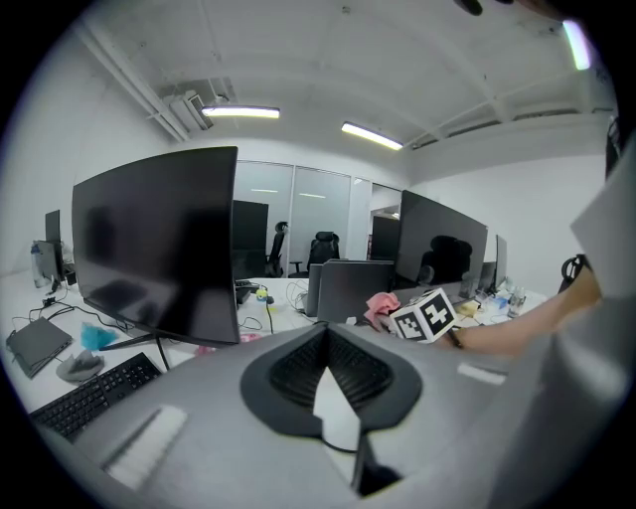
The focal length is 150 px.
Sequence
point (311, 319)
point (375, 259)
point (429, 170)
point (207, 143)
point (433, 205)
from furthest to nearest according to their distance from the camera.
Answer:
1. point (429, 170)
2. point (207, 143)
3. point (375, 259)
4. point (311, 319)
5. point (433, 205)

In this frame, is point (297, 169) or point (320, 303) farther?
point (297, 169)

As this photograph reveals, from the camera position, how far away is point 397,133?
8.703 ft

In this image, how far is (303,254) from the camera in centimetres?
275.9

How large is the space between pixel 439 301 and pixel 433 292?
0.02m

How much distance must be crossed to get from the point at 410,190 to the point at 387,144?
3.891 feet

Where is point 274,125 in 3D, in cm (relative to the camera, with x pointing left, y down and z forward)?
(86.9, -239.6, 224.5)

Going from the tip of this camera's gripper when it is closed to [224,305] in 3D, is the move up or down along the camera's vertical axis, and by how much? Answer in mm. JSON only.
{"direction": "down", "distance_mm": 39}

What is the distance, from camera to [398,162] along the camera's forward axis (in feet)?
9.99

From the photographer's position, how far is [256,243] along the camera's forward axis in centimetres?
67.2

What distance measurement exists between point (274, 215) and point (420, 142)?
12.494 ft

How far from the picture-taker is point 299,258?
2.75 metres

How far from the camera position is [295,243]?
2.69 m

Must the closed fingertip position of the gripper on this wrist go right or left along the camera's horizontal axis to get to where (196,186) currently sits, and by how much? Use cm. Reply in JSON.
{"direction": "left", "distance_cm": 20.3}

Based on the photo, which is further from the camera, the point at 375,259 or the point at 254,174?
the point at 254,174

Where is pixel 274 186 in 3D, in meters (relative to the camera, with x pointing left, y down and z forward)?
(0.817, -1.179, 2.455)

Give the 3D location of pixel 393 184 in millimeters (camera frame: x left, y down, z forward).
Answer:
(-1655, -1581, 3077)

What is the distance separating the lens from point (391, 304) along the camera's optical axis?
12.86 inches

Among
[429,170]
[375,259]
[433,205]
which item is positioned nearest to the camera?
[433,205]

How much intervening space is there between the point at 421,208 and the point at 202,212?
47.0 cm

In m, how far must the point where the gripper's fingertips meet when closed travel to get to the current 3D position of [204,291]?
0.24

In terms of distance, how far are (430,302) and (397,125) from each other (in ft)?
12.56

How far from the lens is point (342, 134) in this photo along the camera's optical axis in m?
2.60

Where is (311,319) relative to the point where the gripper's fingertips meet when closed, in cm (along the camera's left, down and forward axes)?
(4.5, 20.5, 43.9)

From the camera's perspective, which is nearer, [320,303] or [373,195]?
[320,303]

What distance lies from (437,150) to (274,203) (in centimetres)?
367.9

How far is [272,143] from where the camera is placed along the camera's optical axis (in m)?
2.31
